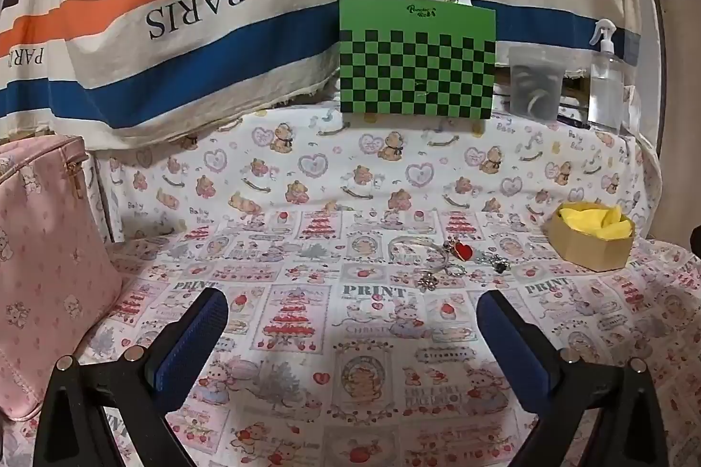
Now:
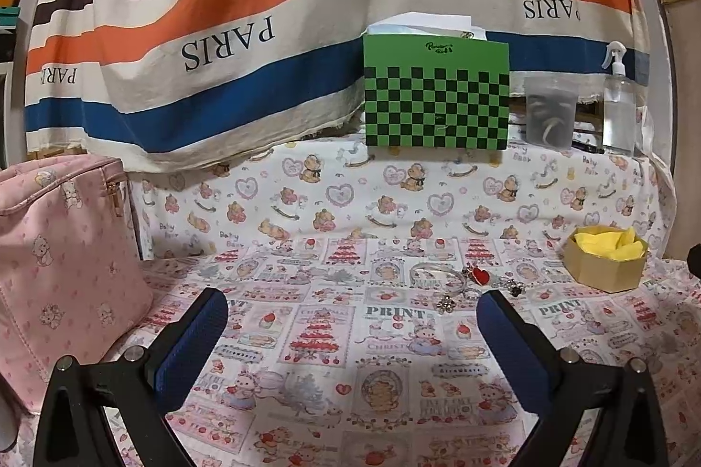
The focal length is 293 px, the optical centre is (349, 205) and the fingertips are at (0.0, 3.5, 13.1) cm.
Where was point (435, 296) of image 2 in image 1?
[416, 273]
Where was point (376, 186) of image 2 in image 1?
[351, 155]
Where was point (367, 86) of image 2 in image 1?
[343, 49]
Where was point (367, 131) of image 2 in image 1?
[342, 98]
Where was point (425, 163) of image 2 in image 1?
[404, 131]
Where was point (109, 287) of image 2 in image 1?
[74, 276]
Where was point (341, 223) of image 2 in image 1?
[315, 195]
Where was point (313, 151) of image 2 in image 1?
[285, 119]
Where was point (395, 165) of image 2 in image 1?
[372, 133]
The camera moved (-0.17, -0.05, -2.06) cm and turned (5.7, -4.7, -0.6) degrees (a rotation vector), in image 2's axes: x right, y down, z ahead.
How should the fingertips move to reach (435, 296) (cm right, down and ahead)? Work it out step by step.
Same point in image 1: (416, 273)
Lens distortion: too large to triangulate
Estimated depth ≈ 28.2 cm
Right of the camera ≈ 8.8 cm
Down from the camera ≈ 9.3 cm
Offset = (right, down, depth) - fingertips = (8.8, 9.3, 28.2) - (0.0, 3.5, 13.1) = (8.8, 5.8, 15.1) cm
Between the fingers? no
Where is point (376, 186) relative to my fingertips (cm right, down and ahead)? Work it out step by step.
Same point in image 1: (351, 155)
Lens distortion: small
Without the rotation = (351, 155) rotated by (-5.7, 4.7, 0.6) degrees = (375, 185)
Disparity in x = 375 - 376 = -1 px, too small to triangulate
Estimated depth ≈ 37.8 cm
Right of the camera = (x - centre x) * depth / focal length = (376 - 349) * 37.8 / 293 = 3.5 cm
Down from the camera = (y - centre y) * depth / focal length = (186 - 205) * 37.8 / 293 = -2.5 cm
Offset = (right, down, depth) - fingertips = (3.5, -2.5, 37.8) - (0.0, 3.5, 13.1) = (3.5, -6.0, 24.7) cm
Between the fingers? no
